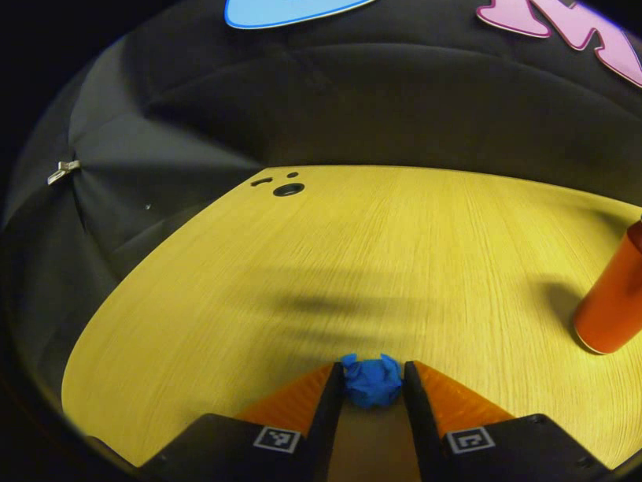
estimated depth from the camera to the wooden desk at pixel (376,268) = 21.5 centimeters.
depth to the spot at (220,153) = 50.8 centimeters.
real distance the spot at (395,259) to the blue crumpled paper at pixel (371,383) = 13.3 centimeters.
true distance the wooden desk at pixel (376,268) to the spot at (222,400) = 17.4 centimeters.
